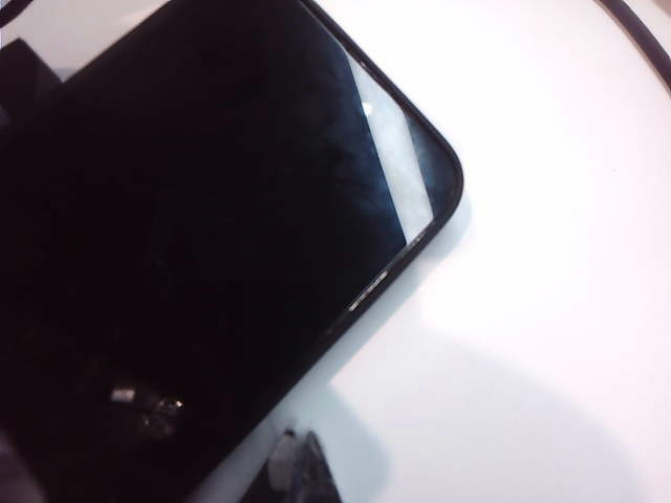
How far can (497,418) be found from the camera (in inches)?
4.10

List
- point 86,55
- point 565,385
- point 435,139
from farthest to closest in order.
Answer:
point 86,55 > point 435,139 > point 565,385

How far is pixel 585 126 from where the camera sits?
12.8 cm

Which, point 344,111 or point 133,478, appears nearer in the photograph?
point 133,478

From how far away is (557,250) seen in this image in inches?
4.58

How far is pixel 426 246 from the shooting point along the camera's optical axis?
116 millimetres

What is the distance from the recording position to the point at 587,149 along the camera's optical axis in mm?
125

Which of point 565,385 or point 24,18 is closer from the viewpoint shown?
point 565,385

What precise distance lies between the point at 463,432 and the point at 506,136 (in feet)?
0.252

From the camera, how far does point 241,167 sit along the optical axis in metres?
0.125

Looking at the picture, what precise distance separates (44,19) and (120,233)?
98 millimetres

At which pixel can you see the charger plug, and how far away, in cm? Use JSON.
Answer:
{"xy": [284, 461], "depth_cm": 8.6}

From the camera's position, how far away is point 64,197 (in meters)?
0.125

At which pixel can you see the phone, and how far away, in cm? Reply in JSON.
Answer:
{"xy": [188, 230], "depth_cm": 12.1}

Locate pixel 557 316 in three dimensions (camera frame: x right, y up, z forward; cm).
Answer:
(5.0, -1.6, 11.1)

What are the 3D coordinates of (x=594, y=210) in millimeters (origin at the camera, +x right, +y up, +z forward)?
(63, 10, 119)

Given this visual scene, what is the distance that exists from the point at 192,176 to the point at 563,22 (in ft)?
0.381

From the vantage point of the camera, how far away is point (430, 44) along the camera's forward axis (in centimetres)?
14.3

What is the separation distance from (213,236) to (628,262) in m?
0.101
